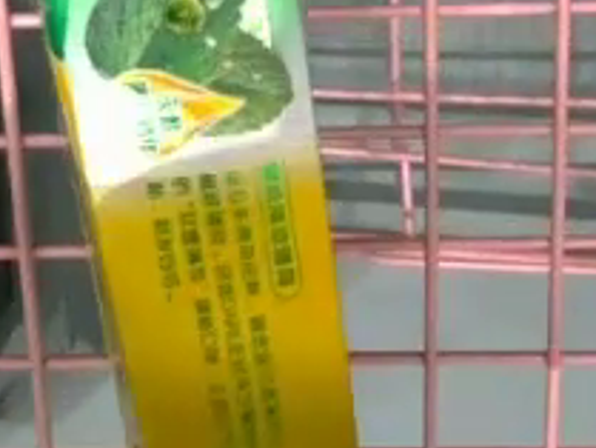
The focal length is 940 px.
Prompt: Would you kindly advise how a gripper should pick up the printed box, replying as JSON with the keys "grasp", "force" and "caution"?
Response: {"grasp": "close the jaws across the narrow sides of the box", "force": "gentle", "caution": "avoid crushing the box or catching the jaws on the wires"}

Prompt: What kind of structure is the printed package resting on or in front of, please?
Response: A wire grid or basket

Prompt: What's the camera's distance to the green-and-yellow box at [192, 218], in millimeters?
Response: It's roughly 153 millimetres from the lens.

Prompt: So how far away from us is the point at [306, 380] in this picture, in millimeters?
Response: 165 millimetres, roughly.

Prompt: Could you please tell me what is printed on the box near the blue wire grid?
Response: The wire grid is actually pink, and the box by it shows green leaves and lines of text.

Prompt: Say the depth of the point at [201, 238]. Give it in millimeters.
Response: Estimated at 154 millimetres.

